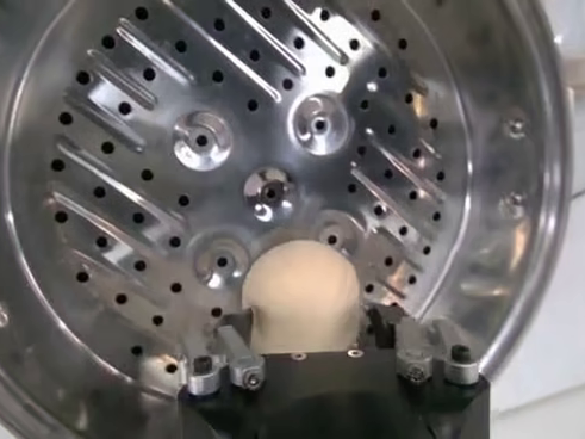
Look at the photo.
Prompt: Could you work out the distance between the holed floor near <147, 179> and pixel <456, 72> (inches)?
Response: about 7.8 in

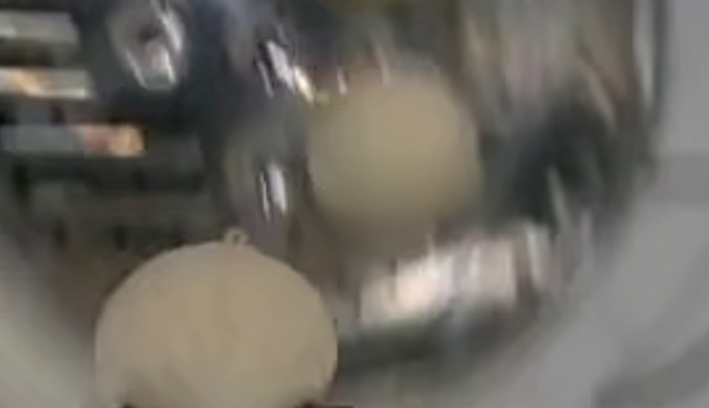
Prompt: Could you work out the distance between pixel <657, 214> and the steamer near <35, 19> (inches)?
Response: about 18.8 in

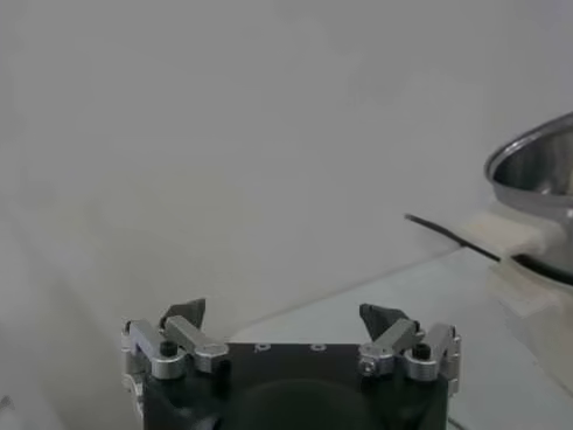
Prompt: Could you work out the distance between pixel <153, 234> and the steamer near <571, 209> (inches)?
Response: about 23.1 in

